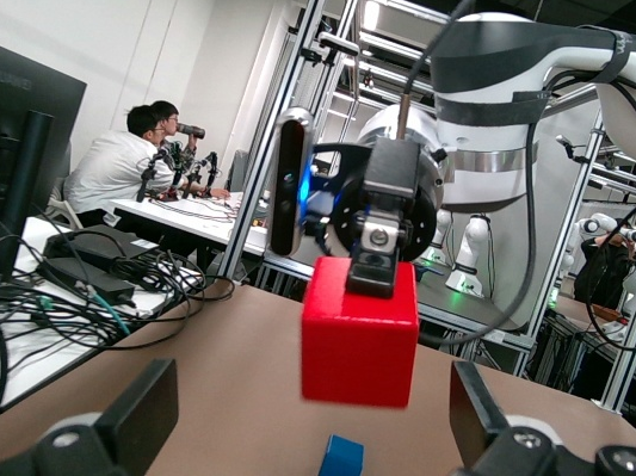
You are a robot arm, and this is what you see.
Tell the distance of the fingers tips to the red block at column 358, row 338.
(A) 11.0 centimetres (B) 3.2 centimetres (C) 5.9 centimetres
Answer:
(A) 11.0 centimetres
